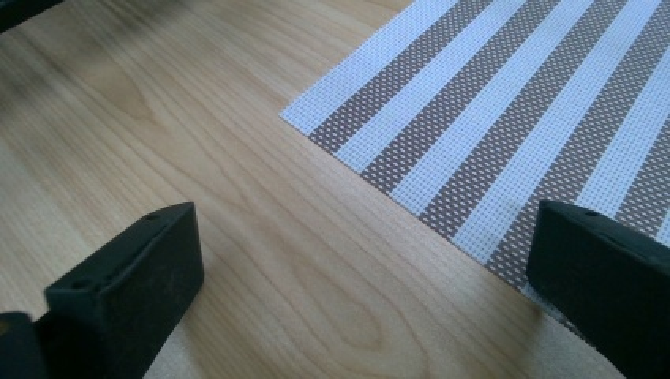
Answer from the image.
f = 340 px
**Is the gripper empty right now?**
Yes, there is nothing held between the two dark fingers.

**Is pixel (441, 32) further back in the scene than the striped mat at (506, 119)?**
Yes

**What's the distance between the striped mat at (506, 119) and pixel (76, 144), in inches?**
About 5.8 inches

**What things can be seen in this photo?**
A wood-grain tabletop, a woven mat with brown and white stripes, the gripper's two dark fingers, and a bit of something dark in the top left corner.

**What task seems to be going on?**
It isn't clear from this one photo, as the gripper is just open over a table and isn't handling anything.

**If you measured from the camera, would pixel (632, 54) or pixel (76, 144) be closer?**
Pixel (76, 144)

